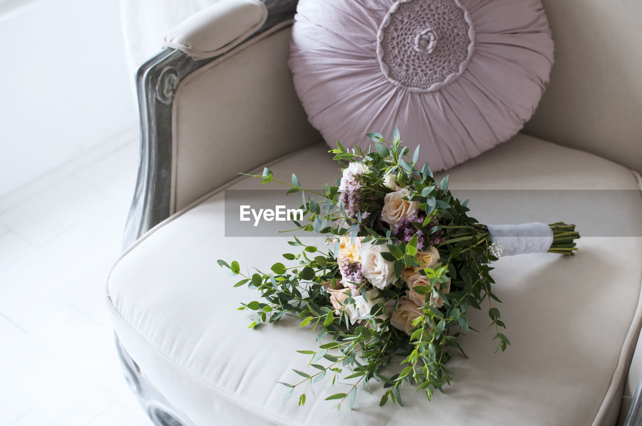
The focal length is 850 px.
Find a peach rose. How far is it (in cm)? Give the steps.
Location: (422, 297)
Edges: (406, 283), (449, 292)
Span in pixels = √((449 - 406)² + (292 - 283)²) = 44 px
Real span ≈ 5.1 cm
Depth = focal length · real span / span in pixels = 850 · 5.1 / 44 = 98.5 cm
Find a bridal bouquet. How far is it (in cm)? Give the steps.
Location: (387, 274)
Edges: (252, 325), (573, 225)
Span in pixels = √((573 - 252)² + (325 - 225)²) = 336 px
Real span ≈ 40.7 cm
Depth = focal length · real span / span in pixels = 850 · 40.7 / 336 = 103.0 cm
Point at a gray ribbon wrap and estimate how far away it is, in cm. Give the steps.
Location: (522, 237)
Edges: (490, 236), (552, 238)
Span in pixels = √((552 - 490)² + (238 - 236)²) = 62 px
Real span ≈ 8.5 cm
Depth = focal length · real span / span in pixels = 850 · 8.5 / 62 = 116.5 cm
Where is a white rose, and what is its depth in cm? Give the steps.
Location: (376, 266)
Edges: (365, 243), (386, 286)
Span in pixels = √((386 - 365)² + (286 - 243)²) = 48 px
Real span ≈ 5.7 cm
Depth = focal length · real span / span in pixels = 850 · 5.7 / 48 = 100.9 cm
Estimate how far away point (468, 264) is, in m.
1.026
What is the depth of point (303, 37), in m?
1.361
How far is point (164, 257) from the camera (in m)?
1.220
